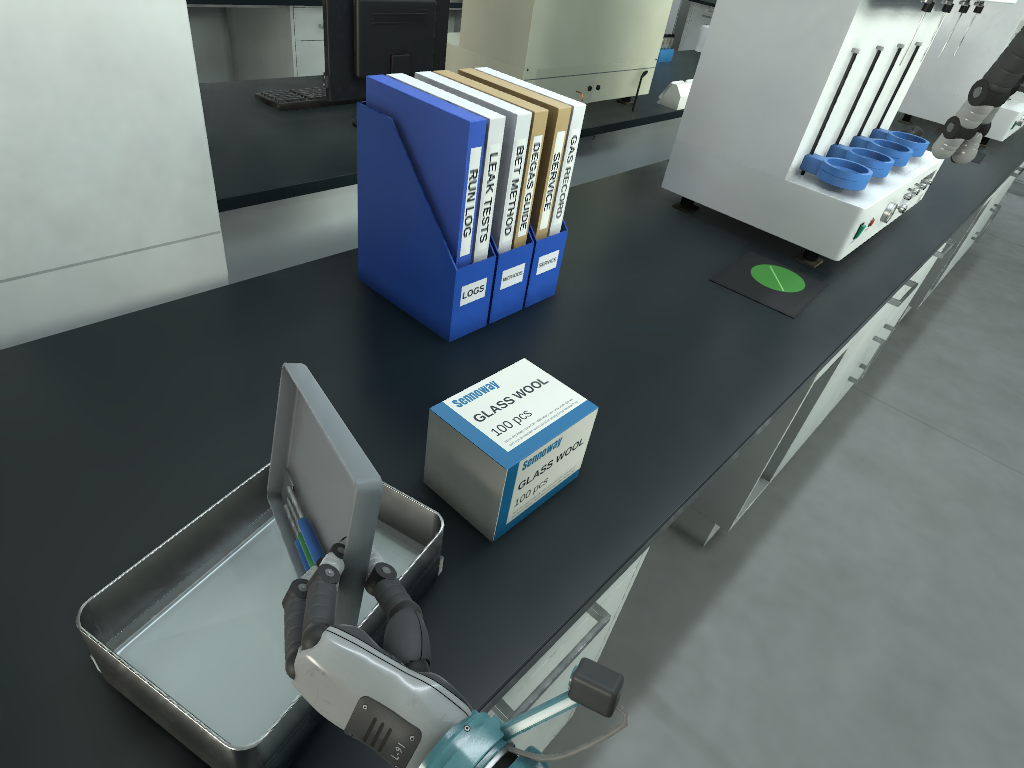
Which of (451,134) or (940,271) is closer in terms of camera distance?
(451,134)

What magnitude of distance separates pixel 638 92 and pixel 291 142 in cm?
135.9

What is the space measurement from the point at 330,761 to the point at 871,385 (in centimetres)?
278.2

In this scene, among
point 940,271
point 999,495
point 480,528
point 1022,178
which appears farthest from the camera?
point 1022,178

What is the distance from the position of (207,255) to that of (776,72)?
119.8cm

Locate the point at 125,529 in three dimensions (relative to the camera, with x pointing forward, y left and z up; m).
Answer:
(0.646, 0.404, -0.152)

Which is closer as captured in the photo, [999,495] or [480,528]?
[480,528]

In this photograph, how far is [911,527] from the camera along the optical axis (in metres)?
2.034

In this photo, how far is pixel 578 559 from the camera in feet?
2.299

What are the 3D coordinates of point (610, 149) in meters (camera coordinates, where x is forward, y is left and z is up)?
(2.347, -0.374, 0.890)

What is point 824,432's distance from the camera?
237.0cm

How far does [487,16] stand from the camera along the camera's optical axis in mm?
1885

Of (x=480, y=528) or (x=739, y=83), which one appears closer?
(x=480, y=528)

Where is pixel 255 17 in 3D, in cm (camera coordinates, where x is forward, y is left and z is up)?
(345.0, 143.0, 204.4)

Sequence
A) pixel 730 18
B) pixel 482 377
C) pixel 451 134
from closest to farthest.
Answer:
1. pixel 451 134
2. pixel 482 377
3. pixel 730 18

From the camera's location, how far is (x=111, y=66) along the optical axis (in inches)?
32.67

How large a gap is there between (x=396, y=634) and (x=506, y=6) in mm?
1929

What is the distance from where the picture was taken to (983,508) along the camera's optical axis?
7.087 feet

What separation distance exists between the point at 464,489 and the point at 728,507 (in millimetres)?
1232

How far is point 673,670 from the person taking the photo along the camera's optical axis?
152.2cm

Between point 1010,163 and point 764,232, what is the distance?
1876 millimetres

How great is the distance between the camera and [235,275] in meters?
1.447

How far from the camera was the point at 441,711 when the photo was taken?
0.344m
